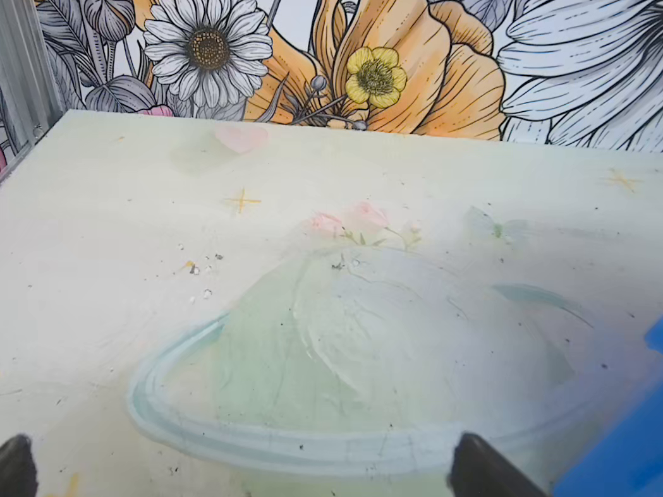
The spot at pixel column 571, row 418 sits 9.7 inches from the camera.
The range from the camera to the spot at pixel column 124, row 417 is 7.9 inches.
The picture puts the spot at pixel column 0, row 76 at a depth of 14.1 inches.
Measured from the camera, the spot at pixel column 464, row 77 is 17.1 inches away.
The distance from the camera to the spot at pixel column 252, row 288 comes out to 10.7 inches.
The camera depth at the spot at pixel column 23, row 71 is 14.6 inches.
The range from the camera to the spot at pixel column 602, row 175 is 16.7 inches.
